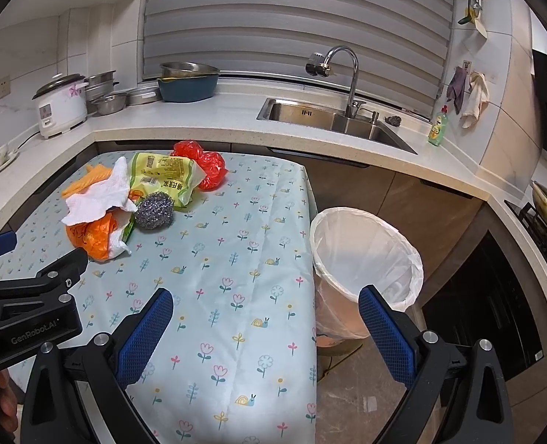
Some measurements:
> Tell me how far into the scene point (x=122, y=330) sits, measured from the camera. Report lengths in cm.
Estimated at 6.9 centimeters.
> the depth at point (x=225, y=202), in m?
Its depth is about 0.429 meters.
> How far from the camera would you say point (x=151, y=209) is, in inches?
Somewhere near 13.0 inches.
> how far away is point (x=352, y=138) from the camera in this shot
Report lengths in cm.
Roughly 64.3 centimeters.
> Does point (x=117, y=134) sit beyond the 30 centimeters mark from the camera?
yes
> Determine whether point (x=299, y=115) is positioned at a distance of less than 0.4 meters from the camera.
no
